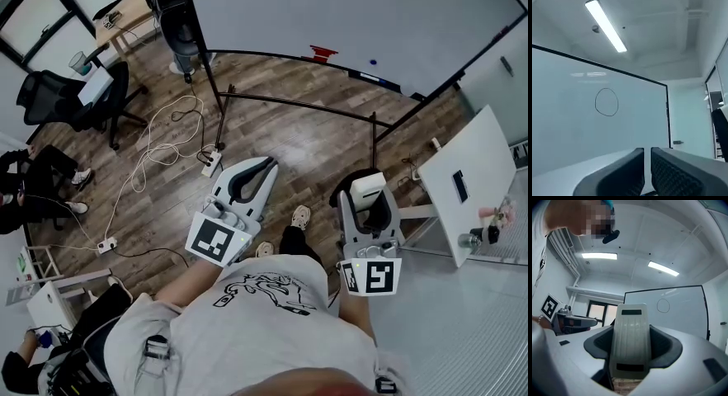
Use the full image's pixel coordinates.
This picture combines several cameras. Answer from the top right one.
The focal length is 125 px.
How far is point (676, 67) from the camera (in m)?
3.172
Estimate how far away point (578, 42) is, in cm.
254.5
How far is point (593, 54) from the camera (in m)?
3.045
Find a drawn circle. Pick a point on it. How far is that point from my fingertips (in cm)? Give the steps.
Where the fingertips would meet: at (655, 147), depth ≈ 11.0 cm
Drawn circle: at (606, 102), depth ≈ 74.5 cm
Ahead = object depth - fingertip depth = 74.5 - 11.0 = 63.5 cm
Right of the fingertips ≈ -26.0 cm
Down from the fingertips ≈ 2.5 cm
Distance = √(ahead² + right² + down²) = √(63.5² + (-26.0)² + 2.5²) = 68.7 cm
